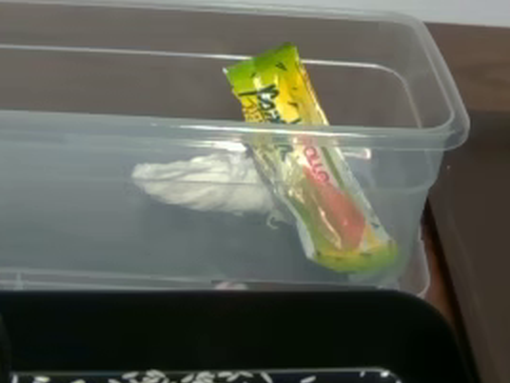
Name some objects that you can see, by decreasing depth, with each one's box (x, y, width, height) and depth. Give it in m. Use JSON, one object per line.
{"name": "yellow snack packet", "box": [225, 44, 171, 228], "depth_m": 0.284}
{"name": "white crumpled plastic bag", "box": [131, 152, 145, 61], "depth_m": 0.267}

